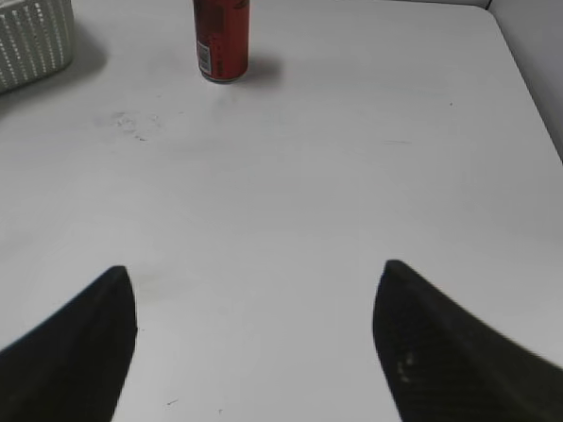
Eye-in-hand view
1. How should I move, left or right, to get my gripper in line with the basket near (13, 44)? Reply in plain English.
Relative to my fingers, the basket is on my left.
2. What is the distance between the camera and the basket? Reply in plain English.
The distance from the camera to the basket is 44.5 centimetres.
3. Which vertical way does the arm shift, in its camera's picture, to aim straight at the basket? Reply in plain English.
Per the wrist feed, pointing the jaws at the basket needs a move up.
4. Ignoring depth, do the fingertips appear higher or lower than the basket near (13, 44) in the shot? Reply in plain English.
In the shot, the fingertips appear lower than the basket near (13, 44).
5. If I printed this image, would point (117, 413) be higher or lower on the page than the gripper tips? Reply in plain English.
Point (117, 413) is lower in the image.
